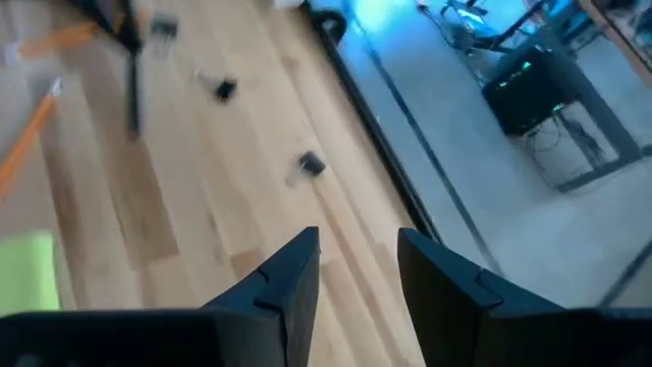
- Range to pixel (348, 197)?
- 474 mm.
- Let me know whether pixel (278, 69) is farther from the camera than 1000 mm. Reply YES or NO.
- NO.
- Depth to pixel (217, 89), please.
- 450 mm.
